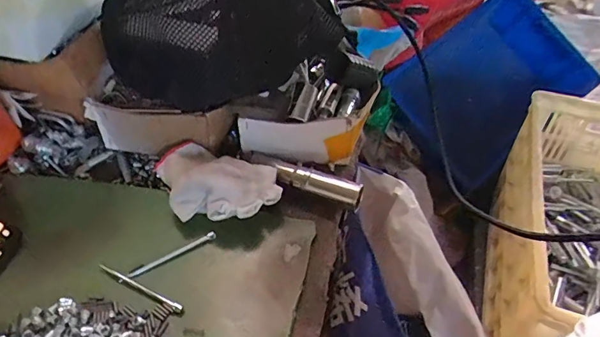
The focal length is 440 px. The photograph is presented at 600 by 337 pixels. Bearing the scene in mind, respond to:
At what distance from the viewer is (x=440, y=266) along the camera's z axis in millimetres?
592

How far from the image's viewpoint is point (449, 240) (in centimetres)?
97.8

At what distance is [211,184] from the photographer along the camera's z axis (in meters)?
0.402

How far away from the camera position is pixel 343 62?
501 millimetres

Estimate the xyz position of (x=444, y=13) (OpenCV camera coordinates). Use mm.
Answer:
(309, -332, 941)

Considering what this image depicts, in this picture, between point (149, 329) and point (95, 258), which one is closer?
point (149, 329)

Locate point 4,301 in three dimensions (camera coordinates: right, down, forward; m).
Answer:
(-0.244, 0.110, 0.363)

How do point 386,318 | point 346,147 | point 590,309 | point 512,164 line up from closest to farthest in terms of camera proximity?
point 346,147, point 386,318, point 590,309, point 512,164

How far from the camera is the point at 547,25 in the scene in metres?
1.052

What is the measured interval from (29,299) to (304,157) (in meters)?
0.284

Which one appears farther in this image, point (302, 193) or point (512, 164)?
point (512, 164)

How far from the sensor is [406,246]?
0.622 meters

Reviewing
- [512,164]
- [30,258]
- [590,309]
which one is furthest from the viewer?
[512,164]

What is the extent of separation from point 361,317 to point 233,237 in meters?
0.290

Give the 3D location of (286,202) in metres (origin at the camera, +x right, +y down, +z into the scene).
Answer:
(-0.013, 0.034, 0.443)

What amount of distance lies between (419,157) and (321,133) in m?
0.596

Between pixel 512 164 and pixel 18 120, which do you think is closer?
pixel 18 120

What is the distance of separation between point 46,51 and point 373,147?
0.670 metres

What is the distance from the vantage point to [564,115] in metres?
0.801

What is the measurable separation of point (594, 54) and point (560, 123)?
45.6cm

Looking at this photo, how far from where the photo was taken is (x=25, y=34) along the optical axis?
42.0 centimetres

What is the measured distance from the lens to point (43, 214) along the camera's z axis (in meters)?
0.425

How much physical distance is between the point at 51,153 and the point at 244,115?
9.01 inches
